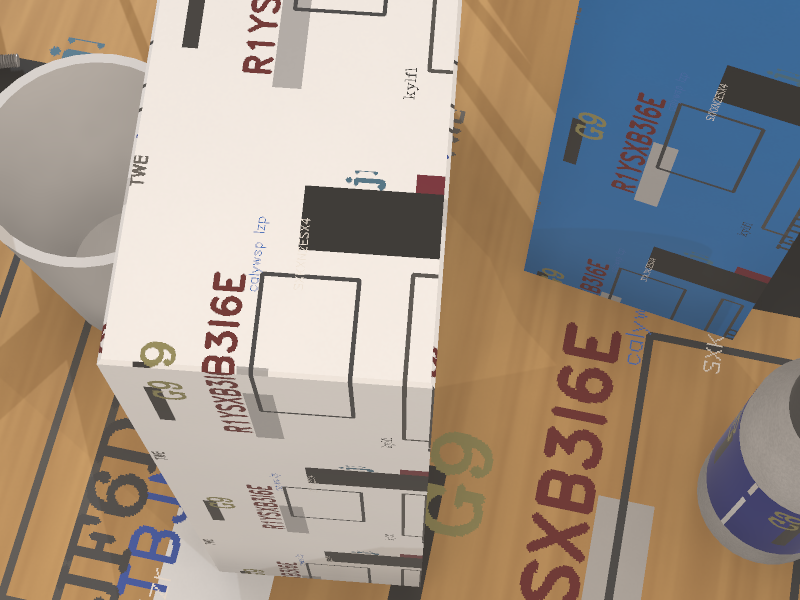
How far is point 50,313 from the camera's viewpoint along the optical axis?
46.5 centimetres

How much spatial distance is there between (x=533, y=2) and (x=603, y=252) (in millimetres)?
120

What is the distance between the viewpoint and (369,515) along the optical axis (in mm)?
349

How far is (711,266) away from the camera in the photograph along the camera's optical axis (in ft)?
1.376

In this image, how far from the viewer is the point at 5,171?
41.3 centimetres

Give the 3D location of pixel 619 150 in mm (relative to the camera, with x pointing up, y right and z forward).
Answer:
(40, 59, 378)

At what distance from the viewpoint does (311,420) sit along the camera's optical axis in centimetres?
27.9

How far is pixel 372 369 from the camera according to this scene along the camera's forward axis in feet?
0.838

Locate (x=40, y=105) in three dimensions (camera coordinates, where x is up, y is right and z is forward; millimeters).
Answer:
(57, -105, 414)

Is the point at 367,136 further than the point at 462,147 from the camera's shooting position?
No

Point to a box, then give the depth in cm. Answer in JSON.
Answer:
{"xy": [289, 276], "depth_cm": 26.2}

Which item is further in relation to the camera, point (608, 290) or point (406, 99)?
point (608, 290)

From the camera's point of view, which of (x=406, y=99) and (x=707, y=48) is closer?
(x=406, y=99)

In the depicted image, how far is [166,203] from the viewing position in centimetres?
26.8

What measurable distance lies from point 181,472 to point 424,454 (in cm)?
6.3

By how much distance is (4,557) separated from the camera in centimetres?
43.4

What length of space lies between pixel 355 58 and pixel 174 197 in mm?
46

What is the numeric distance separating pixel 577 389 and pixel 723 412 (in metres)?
0.047
